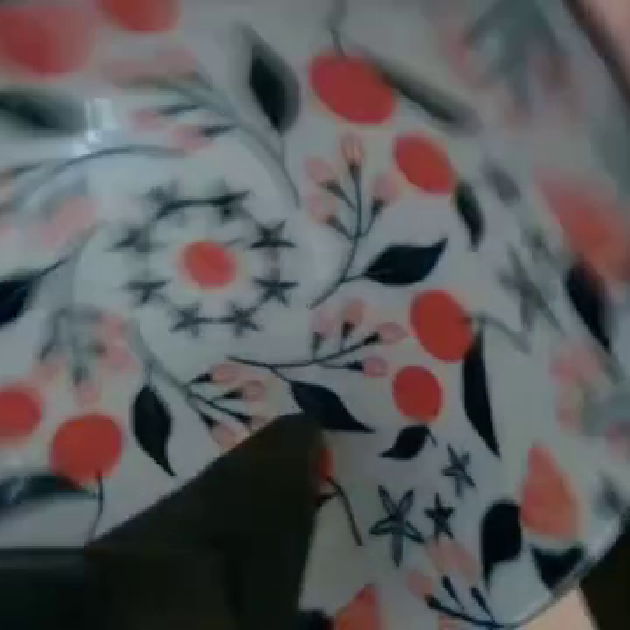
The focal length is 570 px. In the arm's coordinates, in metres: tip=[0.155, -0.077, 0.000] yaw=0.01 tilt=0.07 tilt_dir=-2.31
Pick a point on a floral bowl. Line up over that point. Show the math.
Floral bowl: pixel (242, 263)
Where the gripper would land: (420, 420)
Gap right in the picture ≈ -0.030 m
Gap up in the picture ≈ 0.033 m
Picture right, in the arm's axes = (cos(yaw), sin(yaw)) = (cos(0.01), sin(0.01)) = (1.000, 0.010)
Picture up, in the arm's axes = (-sin(yaw), cos(yaw)) = (-0.010, 1.000)
Move = gap right · picture right + gap up · picture up = -0.030 · (1.000, 0.010) + 0.033 · (-0.010, 1.000) = (-0.030, 0.033) m
Target = tip + move = (0.155, -0.077) + (-0.030, 0.033) = (0.125, -0.044) m
Length of the move = √((-0.030)² + 0.033²) = 0.045 m
Lined up already (within 0.02 m)? 0.045 ≥ 0.02, so no
